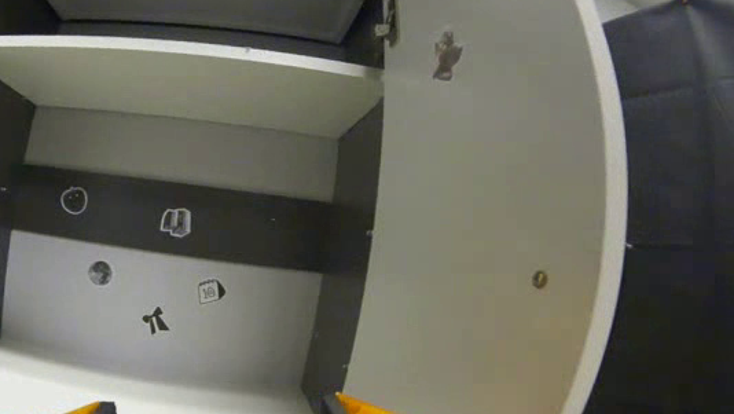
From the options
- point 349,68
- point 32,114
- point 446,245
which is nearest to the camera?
point 446,245

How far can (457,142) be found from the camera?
28.2cm

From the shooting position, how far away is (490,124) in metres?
0.246

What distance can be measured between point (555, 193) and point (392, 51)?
0.929 ft

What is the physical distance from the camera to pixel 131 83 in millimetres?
459

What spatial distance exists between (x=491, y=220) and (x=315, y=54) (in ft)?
1.826

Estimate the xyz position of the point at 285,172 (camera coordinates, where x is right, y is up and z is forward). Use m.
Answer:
(-0.120, 0.058, 0.641)

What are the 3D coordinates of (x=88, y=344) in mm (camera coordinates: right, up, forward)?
(-394, -239, 522)

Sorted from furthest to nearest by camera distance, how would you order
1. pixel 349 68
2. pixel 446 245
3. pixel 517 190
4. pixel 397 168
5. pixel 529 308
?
pixel 349 68 → pixel 397 168 → pixel 446 245 → pixel 517 190 → pixel 529 308

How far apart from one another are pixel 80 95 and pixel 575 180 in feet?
1.966

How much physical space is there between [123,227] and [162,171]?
112 mm

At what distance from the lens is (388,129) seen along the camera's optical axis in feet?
1.332

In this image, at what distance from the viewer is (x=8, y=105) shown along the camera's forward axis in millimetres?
442

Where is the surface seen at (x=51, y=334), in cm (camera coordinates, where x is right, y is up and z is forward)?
(-45.3, -22.7, 50.3)

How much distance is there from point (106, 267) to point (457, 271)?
512 millimetres

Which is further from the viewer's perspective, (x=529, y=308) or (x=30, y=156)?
(x=30, y=156)

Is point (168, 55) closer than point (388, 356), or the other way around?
point (388, 356)

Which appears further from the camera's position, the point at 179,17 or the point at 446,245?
the point at 179,17

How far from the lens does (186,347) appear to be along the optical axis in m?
0.570

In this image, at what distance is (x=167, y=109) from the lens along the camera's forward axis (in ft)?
1.843

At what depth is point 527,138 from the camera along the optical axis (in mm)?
211

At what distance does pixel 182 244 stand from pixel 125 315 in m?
0.149

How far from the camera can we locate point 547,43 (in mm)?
194
